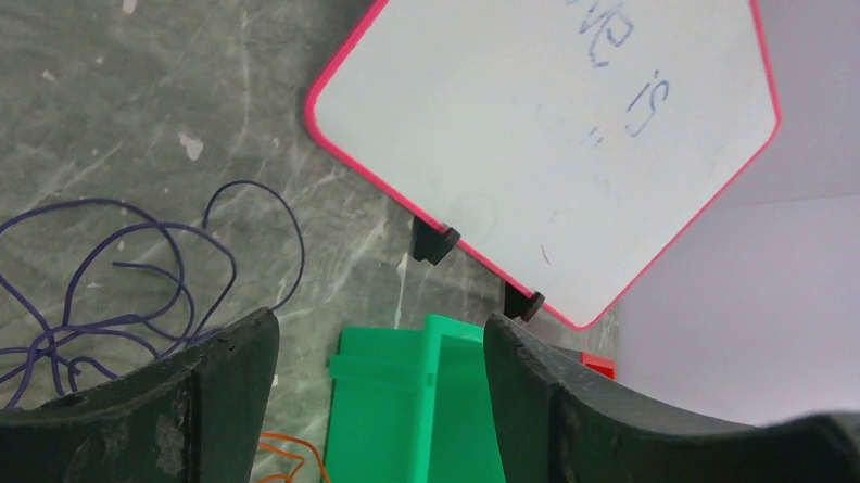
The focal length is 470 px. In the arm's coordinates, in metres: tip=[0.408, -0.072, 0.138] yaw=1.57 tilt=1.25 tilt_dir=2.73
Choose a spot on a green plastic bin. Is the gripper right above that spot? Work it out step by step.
Green plastic bin: pixel (414, 461)
Where the gripper would land: (185, 323)
Gap right in the picture ≈ 0.088 m
Gap up in the picture ≈ -0.068 m
Picture right, in the arm's axes = (cos(yaw), sin(yaw)) = (cos(1.57), sin(1.57)) = (0.001, 1.000)
Picture up, in the arm's axes = (-sin(yaw), cos(yaw)) = (-1.000, 0.001)
Move = gap right × picture right + gap up × picture up = 0.088 × (0.001, 1.000) + (-0.068) × (-1.000, 0.001) = (0.068, 0.088) m
New position = tip + move = (0.408, -0.072) + (0.068, 0.088) = (0.476, 0.016) m
Distance to move = √(0.068² + 0.088²) = 0.111 m
Lined up (within 0.02 m)? 0.111 ≥ 0.02, so no
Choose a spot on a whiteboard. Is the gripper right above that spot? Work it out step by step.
Whiteboard: pixel (554, 122)
Where the gripper would land: (185, 323)
Gap right in the picture ≈ 0.215 m
Gap up in the picture ≈ 0.156 m
Picture right, in the arm's axes = (cos(yaw), sin(yaw)) = (cos(1.57), sin(1.57)) = (0.001, 1.000)
Picture up, in the arm's axes = (-sin(yaw), cos(yaw)) = (-1.000, 0.001)
Move = gap right × picture right + gap up × picture up = 0.215 × (0.001, 1.000) + 0.156 × (-1.000, 0.001) = (-0.156, 0.215) m
New position = tip + move = (0.408, -0.072) + (-0.156, 0.215) = (0.252, 0.143) m
Distance to move = √((-0.156)² + 0.215²) = 0.266 m
Lined up (within 0.02 m)? 0.266 ≥ 0.02, so no
